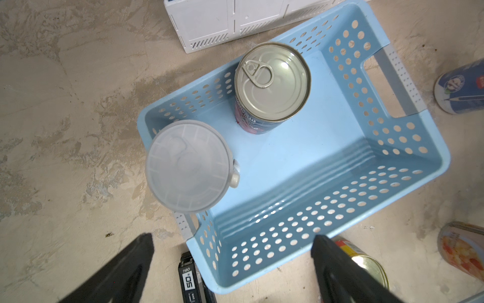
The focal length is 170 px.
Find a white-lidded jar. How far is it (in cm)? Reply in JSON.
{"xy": [192, 173], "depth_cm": 12.1}
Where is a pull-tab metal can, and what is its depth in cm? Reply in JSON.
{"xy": [273, 75], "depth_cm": 16.0}
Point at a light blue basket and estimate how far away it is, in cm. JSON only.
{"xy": [343, 159], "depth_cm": 26.5}
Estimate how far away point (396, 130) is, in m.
0.217
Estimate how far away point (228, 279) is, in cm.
18.8
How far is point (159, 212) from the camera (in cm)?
26.3
